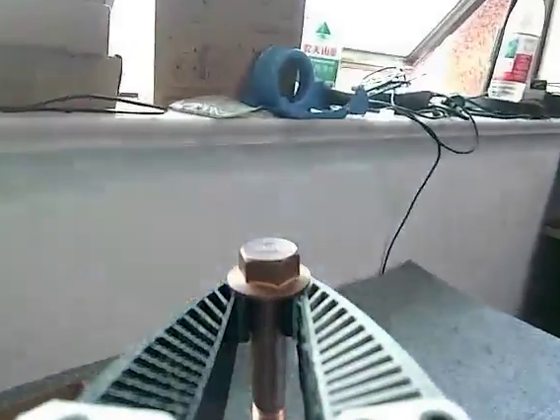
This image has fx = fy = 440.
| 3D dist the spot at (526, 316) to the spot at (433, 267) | 20 inches |
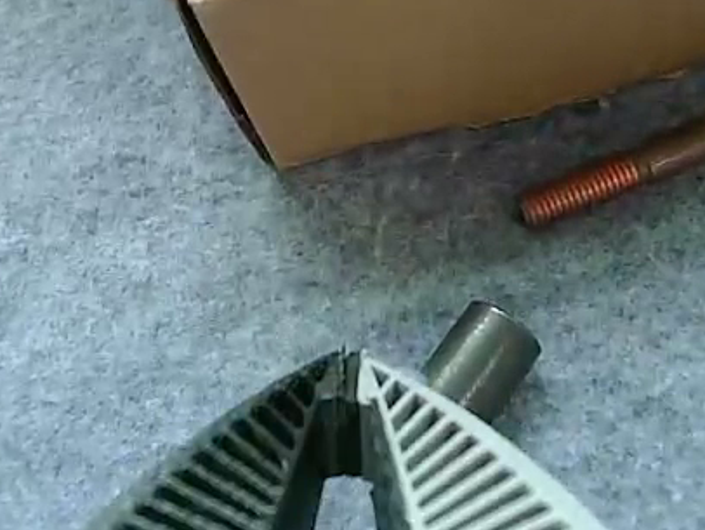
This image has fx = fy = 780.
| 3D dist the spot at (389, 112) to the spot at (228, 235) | 2 inches |
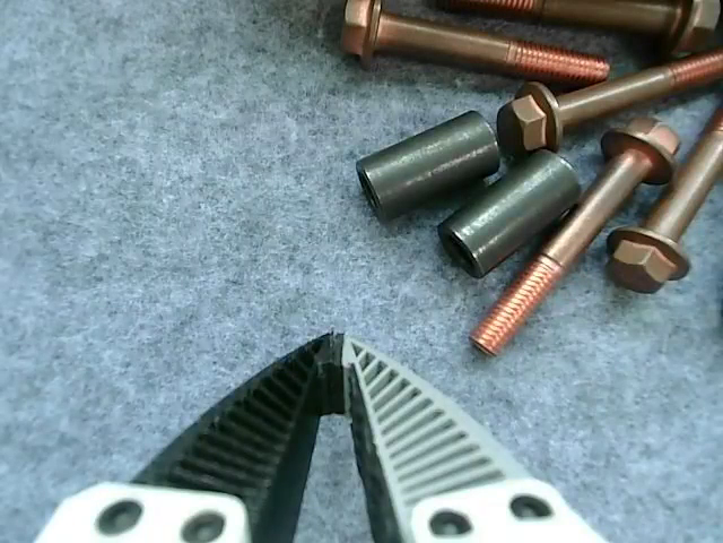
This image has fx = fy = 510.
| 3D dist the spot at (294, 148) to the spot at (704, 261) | 5 inches |
